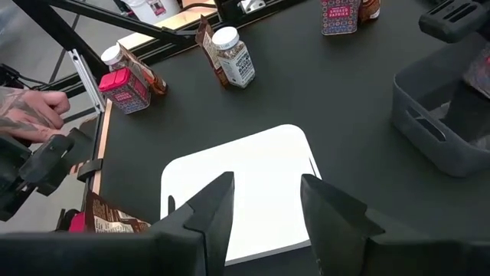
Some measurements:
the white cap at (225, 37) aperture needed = 4.5 cm
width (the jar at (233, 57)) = 5.3 cm
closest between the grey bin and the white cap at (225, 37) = the grey bin
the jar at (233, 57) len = 10.9 cm
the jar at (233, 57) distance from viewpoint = 42.6 cm
